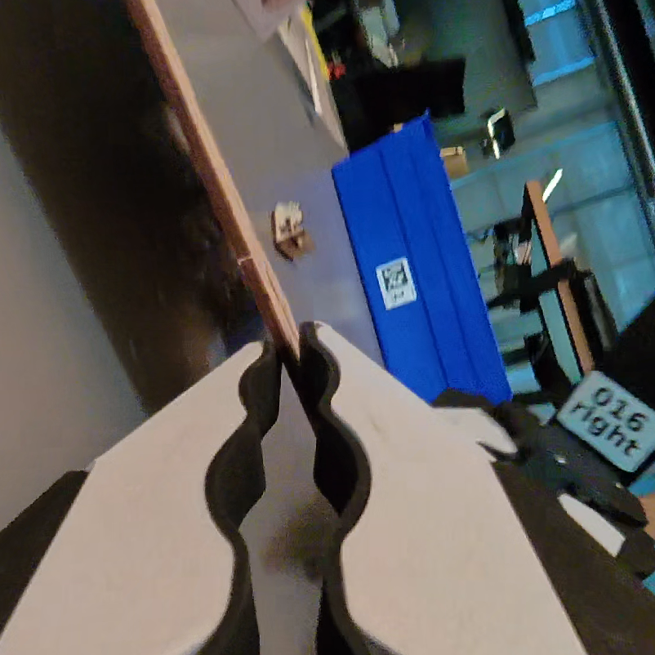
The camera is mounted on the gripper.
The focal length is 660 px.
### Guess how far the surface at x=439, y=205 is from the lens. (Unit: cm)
62.7 cm

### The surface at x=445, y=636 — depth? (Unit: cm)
6.8 cm

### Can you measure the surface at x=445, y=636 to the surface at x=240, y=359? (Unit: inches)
2.6 in

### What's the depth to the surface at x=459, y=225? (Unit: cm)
61.8 cm

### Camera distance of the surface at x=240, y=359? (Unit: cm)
12.1 cm

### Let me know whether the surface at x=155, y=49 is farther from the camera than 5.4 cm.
yes

